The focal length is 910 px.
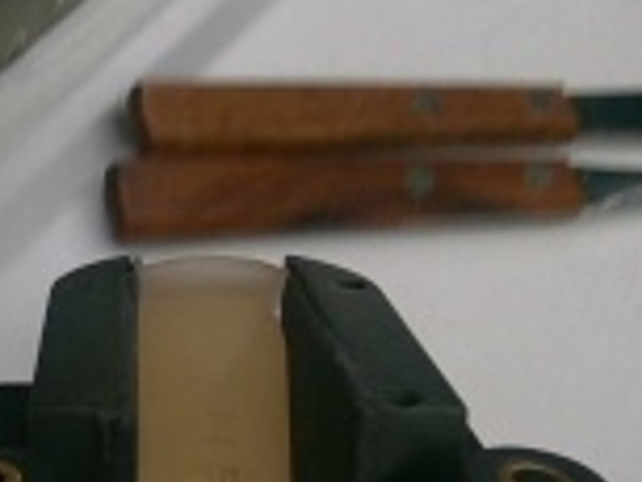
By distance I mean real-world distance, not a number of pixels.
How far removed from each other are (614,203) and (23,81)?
12.9cm

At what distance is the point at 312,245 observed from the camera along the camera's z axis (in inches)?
7.28

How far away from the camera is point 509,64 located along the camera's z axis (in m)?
0.228

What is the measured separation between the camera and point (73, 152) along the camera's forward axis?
17.8 cm

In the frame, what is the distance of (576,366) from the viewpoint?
190 mm

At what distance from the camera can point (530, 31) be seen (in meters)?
0.236

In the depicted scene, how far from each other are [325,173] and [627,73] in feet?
0.312

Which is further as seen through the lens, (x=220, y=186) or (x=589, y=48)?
(x=589, y=48)

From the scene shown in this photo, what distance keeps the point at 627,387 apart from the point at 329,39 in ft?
0.317

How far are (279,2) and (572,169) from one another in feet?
0.244

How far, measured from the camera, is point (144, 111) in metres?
0.173

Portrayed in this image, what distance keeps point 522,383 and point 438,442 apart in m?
0.115

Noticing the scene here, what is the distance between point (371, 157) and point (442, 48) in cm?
4.9

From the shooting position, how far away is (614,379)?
0.628 feet

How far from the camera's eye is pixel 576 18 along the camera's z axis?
243 mm

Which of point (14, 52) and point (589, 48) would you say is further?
point (589, 48)

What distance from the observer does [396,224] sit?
7.58 inches

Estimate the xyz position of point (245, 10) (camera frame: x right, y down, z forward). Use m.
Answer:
(-0.018, -0.053, 0.212)

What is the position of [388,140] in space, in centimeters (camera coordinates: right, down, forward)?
(1.2, -2.0, 19.1)

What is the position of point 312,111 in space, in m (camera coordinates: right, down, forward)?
(-0.003, -0.026, 0.187)
